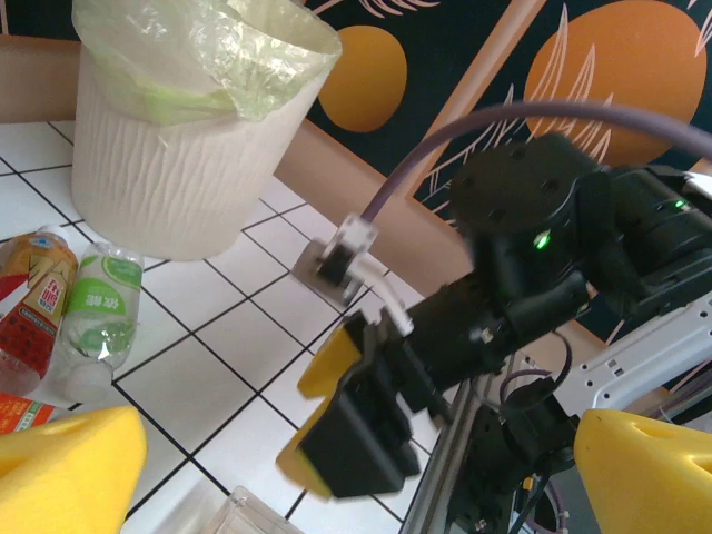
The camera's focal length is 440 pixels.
1. What lateral offset do the fingertips have to make up to be aligned with the orange juice bottle at (38, 264)? Tell me briefly.
Close to 10.9 in left.
2. How much more forward travel do the fingers need to be level with the orange juice bottle at (38, 264)? Tell me briefly.
10.6 in ahead.
